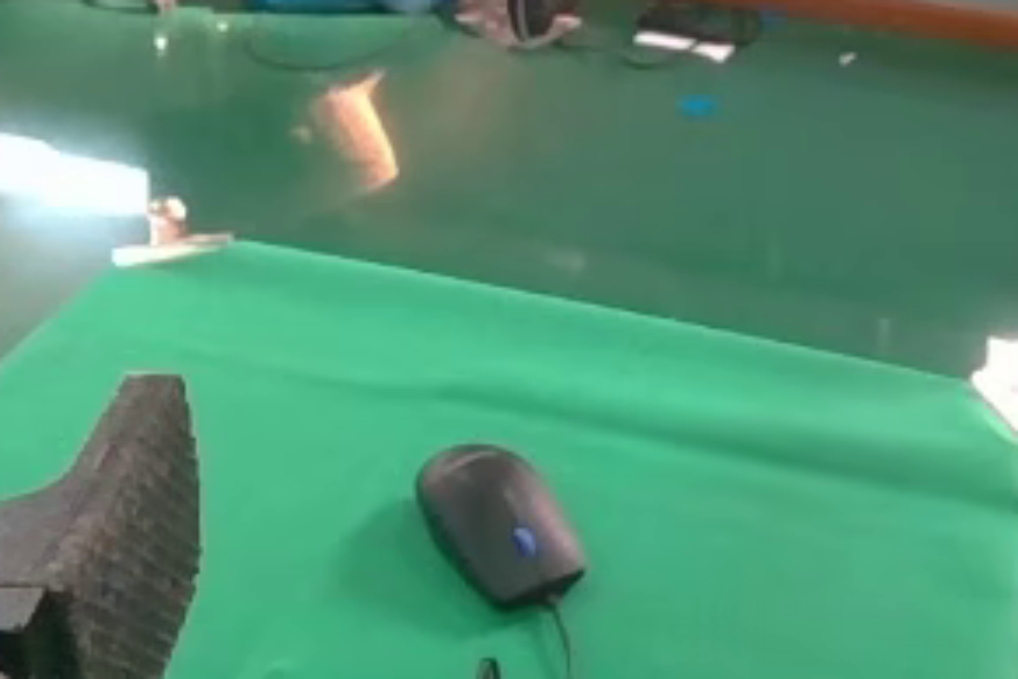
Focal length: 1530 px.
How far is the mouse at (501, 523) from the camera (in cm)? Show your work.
Actual size ≈ 6.0 cm
Edges: (445, 552), (554, 497)
Size in pixels = √((554 - 445)² + (552 - 497)²) = 122 px
Distance = focal length × actual size / size in pixels = 1530 × 6.0 / 122 = 75.2 cm
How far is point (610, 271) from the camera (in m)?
2.505
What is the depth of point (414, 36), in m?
3.306
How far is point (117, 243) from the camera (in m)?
2.532
